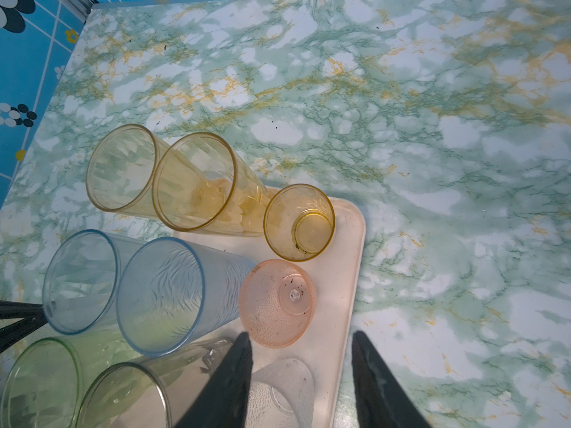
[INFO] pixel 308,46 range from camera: 37 centimetres
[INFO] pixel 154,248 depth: 21 centimetres
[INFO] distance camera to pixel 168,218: 21 centimetres
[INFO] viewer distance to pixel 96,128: 49 centimetres
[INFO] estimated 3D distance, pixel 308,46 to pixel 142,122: 32 centimetres
